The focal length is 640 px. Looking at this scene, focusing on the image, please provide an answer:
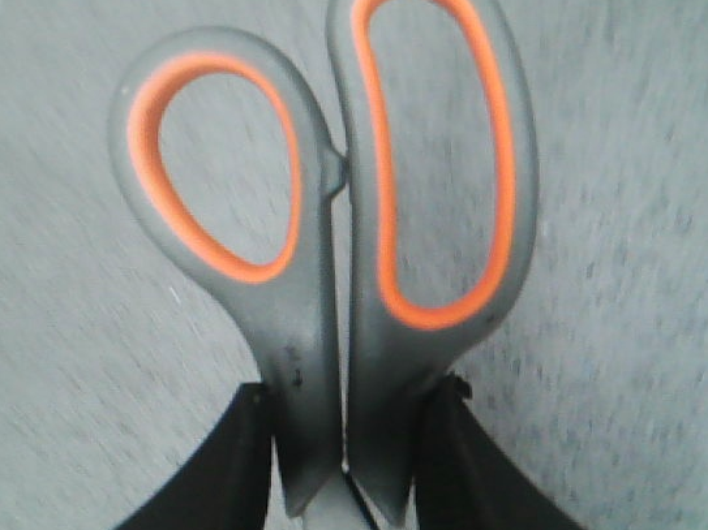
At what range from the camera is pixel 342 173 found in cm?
10.3

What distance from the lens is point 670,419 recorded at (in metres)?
0.228

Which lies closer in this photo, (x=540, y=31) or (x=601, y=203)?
(x=601, y=203)

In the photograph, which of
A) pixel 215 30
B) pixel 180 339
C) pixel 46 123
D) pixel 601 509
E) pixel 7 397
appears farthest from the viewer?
pixel 46 123

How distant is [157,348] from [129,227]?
0.070m

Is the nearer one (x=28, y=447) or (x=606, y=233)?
(x=606, y=233)

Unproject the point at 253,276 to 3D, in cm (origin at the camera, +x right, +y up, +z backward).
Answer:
(-1.6, -0.2, -10.4)

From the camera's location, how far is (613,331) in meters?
0.241

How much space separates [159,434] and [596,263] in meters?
0.212

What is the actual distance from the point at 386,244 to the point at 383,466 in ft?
0.131

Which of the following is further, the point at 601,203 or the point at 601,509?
the point at 601,203

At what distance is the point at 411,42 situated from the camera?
0.303m

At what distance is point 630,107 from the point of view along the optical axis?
25.8cm

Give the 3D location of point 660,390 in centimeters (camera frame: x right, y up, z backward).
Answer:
(10.8, -4.4, -23.1)

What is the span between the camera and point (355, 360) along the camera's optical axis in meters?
0.107

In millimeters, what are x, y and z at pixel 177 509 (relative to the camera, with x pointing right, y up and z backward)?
(-20, -28, -75)

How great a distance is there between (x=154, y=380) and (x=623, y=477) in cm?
21.2

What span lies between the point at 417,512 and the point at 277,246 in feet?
0.685

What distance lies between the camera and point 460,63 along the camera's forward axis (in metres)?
0.291

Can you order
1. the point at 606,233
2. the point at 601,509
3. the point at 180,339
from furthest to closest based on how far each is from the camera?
the point at 180,339 > the point at 606,233 > the point at 601,509

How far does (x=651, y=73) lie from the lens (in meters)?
0.258

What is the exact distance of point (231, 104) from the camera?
1.107ft

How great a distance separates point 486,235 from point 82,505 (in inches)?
9.19
